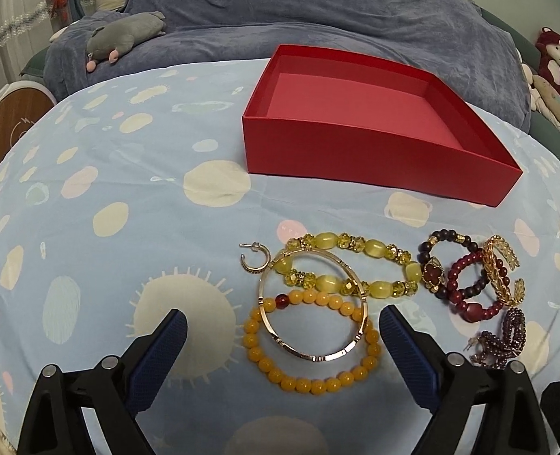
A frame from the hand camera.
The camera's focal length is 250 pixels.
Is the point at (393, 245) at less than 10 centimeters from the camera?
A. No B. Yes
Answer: A
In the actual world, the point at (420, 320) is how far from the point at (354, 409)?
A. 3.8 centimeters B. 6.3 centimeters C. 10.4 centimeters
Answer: B
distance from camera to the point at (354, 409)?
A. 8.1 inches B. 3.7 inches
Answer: B
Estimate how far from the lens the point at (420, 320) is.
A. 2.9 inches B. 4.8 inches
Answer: B
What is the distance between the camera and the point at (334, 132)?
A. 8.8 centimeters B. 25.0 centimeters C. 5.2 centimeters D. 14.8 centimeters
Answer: D
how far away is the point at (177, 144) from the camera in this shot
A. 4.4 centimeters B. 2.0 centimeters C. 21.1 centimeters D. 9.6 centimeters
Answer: C
